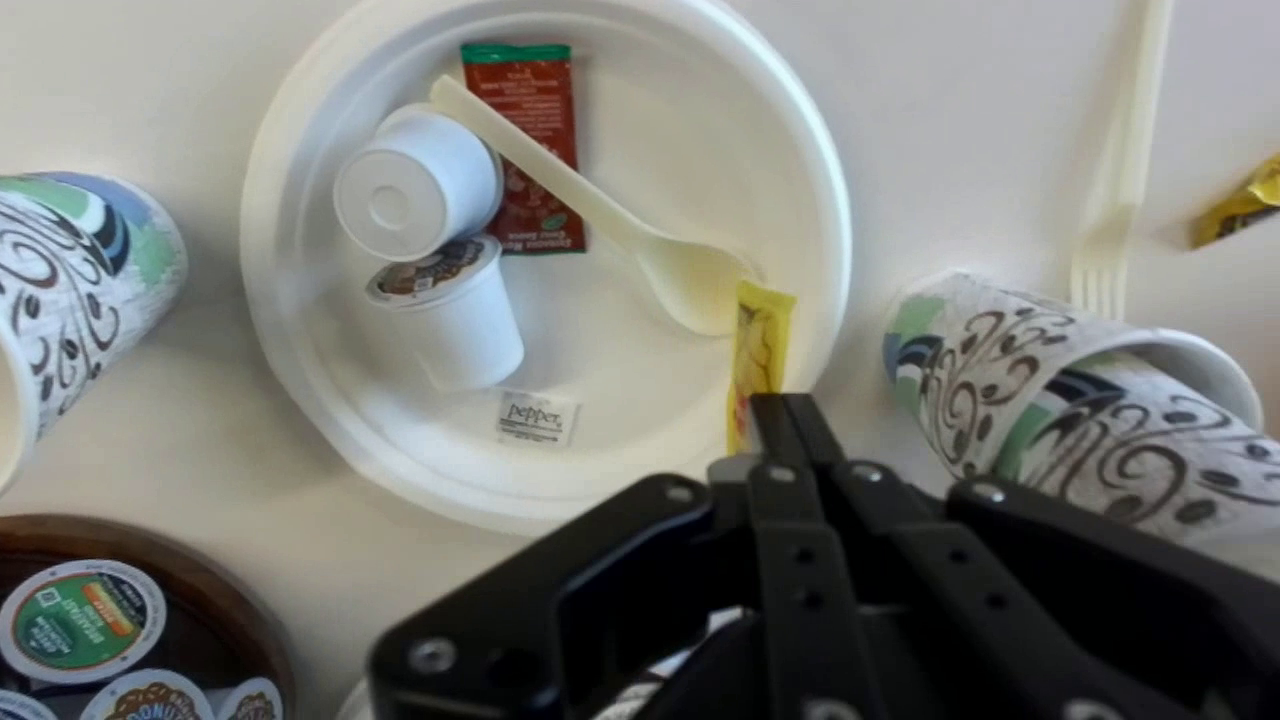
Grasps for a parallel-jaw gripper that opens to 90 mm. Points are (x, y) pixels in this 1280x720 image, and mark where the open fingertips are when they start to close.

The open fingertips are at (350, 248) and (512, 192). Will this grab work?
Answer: Yes

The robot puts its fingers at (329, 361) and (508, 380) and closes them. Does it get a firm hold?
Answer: No

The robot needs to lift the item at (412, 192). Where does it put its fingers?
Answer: [[340, 267], [531, 242]]

